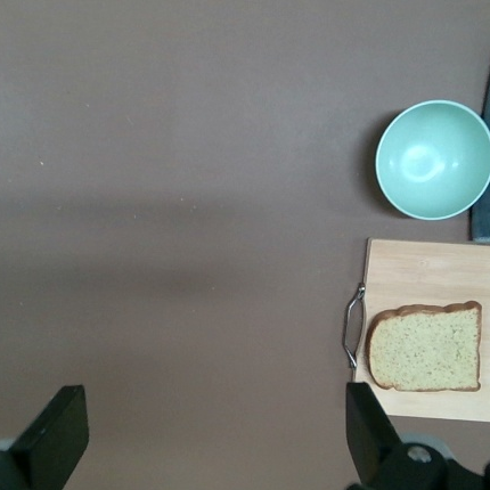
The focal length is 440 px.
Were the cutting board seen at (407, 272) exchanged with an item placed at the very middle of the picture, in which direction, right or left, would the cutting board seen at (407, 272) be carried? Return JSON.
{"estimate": "left"}

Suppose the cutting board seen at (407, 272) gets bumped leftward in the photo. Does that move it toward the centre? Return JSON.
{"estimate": "yes"}

